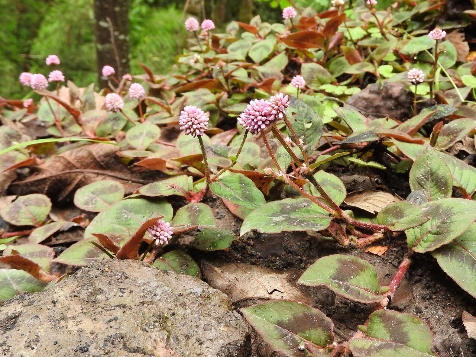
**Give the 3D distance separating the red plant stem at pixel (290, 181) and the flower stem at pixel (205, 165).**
As the crow flies, the red plant stem at pixel (290, 181) to the flower stem at pixel (205, 165) is 4.1cm.

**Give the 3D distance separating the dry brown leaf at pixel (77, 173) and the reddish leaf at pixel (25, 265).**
As the crow flies, the dry brown leaf at pixel (77, 173) to the reddish leaf at pixel (25, 265) is 9.4cm.

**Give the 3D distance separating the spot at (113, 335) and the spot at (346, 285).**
As the crow flies, the spot at (113, 335) to the spot at (346, 285) is 8.7cm.

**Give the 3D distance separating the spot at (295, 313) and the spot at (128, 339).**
As the crow flies, the spot at (295, 313) to the spot at (128, 339) is 6.1cm.

